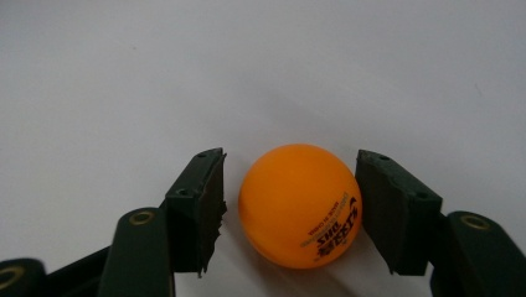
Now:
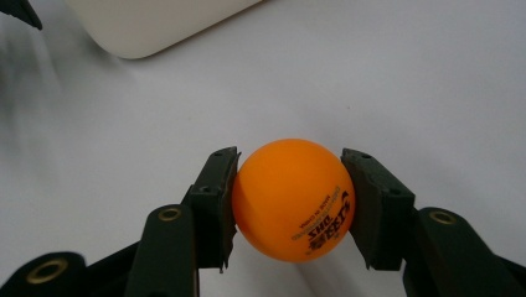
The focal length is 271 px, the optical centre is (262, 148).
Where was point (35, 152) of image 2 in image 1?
out of view
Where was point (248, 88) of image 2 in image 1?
[27, 48]
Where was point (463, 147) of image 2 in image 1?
[244, 64]
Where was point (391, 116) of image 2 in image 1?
[178, 49]
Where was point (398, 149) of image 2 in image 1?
[181, 78]
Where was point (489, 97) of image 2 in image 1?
[273, 15]
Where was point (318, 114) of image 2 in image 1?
[102, 61]
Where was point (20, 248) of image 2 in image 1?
out of view
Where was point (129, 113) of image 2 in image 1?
out of view
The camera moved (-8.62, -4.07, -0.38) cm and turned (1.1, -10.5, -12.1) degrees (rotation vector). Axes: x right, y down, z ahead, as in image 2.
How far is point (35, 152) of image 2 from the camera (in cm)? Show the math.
Match in image 1: out of view, so can't triangulate
Estimated depth ≈ 18.3 cm
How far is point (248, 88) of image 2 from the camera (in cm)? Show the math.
Match in image 1: (27, 48)
Lens distortion: small
With the camera's turn undone = (27, 48) rotated by (-1.1, 10.5, 12.1) degrees = (125, 29)
Disparity in x = 125 - 248 = -123 px
Pixels from centre = 125 - 262 = -137 px
Depth = (focal length × move right - pixels from centre × move ahead) / disparity = (271 × (-8.62) - (-137) × (-0.38)) / (-123) = (-2336.02 - 52.06) / (-123) = -2388.08 / (-123) = 19.4 cm
